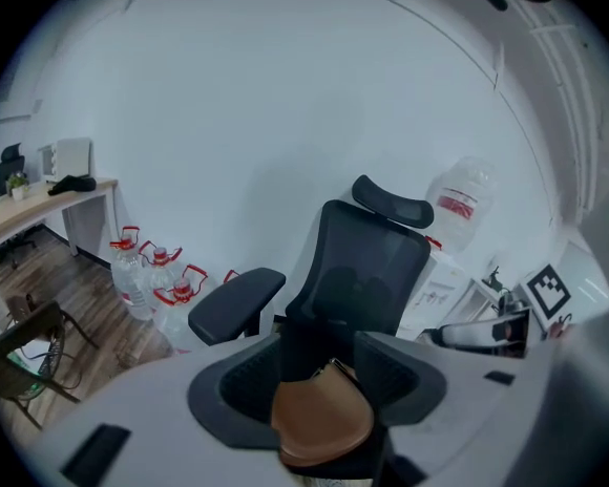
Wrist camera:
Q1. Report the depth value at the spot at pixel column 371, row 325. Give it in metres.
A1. approx. 0.575 m

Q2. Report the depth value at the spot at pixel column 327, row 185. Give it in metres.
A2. approx. 0.669 m

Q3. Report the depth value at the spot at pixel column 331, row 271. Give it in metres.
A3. approx. 0.619 m

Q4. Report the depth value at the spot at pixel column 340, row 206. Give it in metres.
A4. approx. 0.690 m

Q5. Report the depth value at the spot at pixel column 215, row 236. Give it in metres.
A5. approx. 0.722 m

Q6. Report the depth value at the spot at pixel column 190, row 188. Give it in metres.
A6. approx. 0.639 m

